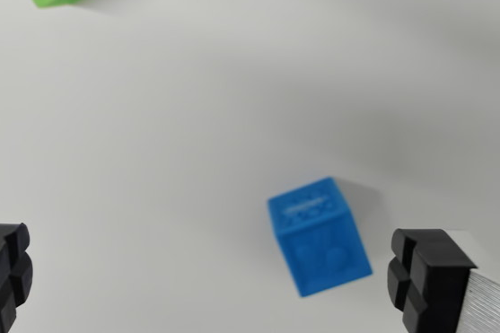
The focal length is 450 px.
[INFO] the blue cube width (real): 2.0 inches.
